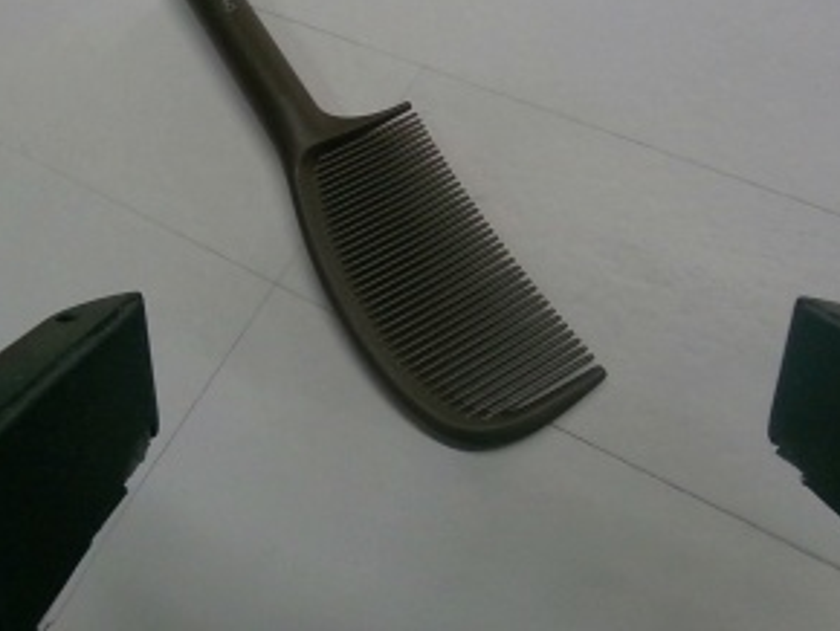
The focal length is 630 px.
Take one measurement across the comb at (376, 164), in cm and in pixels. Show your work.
True size ~ 5.1 cm
Edges: (298, 222), (425, 129)
Size in the image = sqrt((425 - 298)**2 + (222 - 129)**2) = 157 px
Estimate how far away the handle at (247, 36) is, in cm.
21.4
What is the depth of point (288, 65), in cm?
21.3
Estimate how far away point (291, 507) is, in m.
0.16
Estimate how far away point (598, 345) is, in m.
0.17
